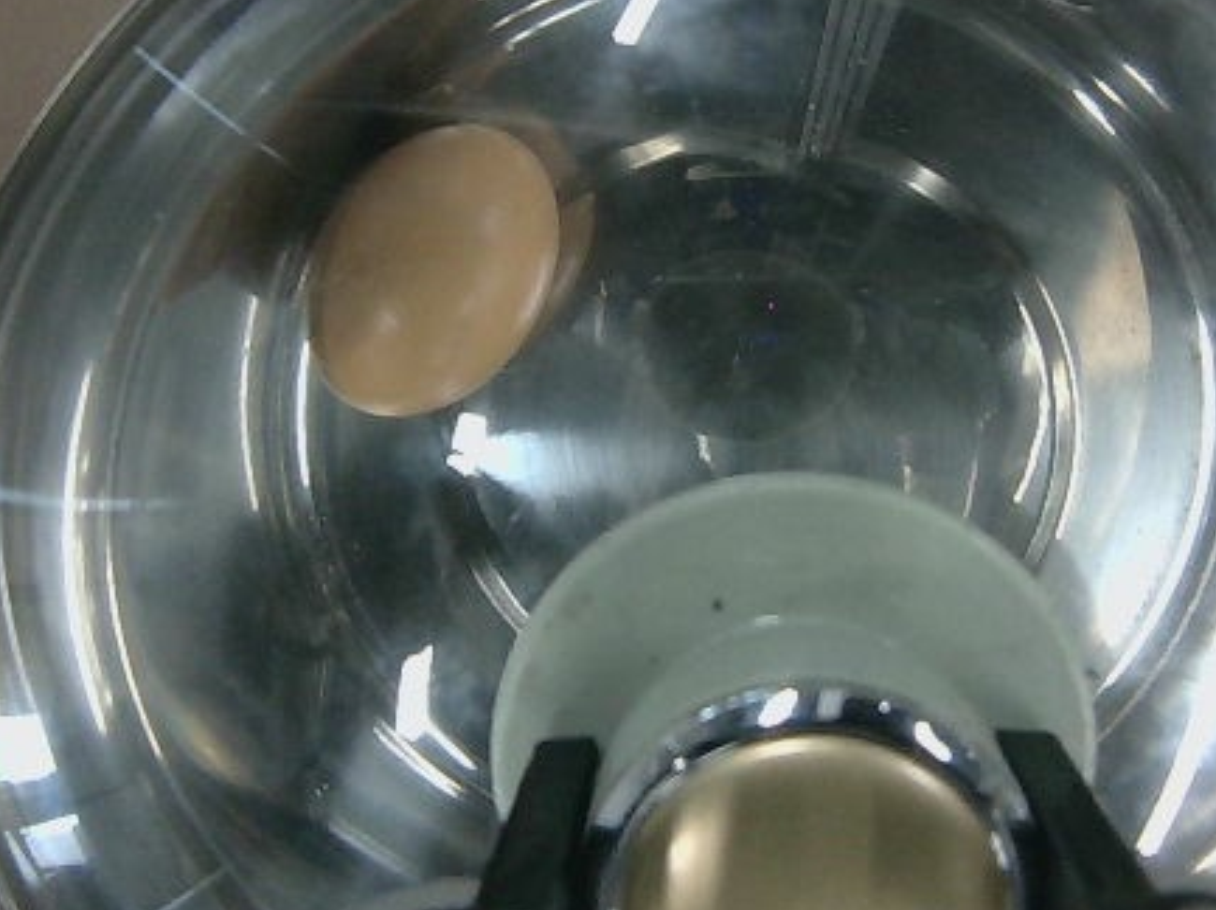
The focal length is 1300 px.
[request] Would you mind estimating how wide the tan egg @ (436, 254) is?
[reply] 4.2 cm
